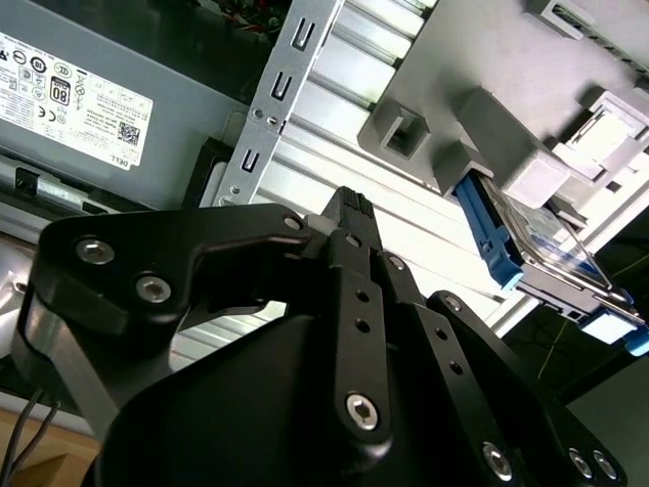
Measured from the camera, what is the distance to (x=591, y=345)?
1.621 metres

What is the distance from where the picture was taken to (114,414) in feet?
0.206

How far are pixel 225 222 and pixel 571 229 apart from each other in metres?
0.325

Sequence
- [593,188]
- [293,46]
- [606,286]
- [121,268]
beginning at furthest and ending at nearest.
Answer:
[593,188] → [606,286] → [293,46] → [121,268]

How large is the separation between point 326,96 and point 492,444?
315 mm

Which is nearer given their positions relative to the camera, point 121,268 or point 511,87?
point 121,268

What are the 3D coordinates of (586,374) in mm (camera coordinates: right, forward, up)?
(1119, 1720, -563)

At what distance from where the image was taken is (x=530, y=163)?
21.0 cm

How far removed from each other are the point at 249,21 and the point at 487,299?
1.202 feet

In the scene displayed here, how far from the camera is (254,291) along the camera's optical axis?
108mm

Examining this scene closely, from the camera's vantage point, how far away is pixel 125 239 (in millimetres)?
80

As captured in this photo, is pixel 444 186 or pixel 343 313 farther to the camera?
pixel 444 186

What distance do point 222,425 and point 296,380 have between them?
0.69 inches

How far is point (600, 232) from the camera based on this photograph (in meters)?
0.399

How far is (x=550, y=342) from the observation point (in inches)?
63.88

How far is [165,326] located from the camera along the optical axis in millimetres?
70

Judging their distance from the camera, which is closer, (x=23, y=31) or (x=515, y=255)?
(x=23, y=31)

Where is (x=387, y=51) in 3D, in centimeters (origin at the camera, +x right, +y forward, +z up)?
(5.0, 31.7, 15.1)

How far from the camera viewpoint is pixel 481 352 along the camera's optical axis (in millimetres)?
106

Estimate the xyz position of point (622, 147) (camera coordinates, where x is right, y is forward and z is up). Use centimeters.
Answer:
(25.1, 33.7, 8.1)

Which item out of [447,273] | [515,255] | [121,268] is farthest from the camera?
[447,273]

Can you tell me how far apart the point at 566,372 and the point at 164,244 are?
2.032 meters

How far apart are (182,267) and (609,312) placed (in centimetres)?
26.8
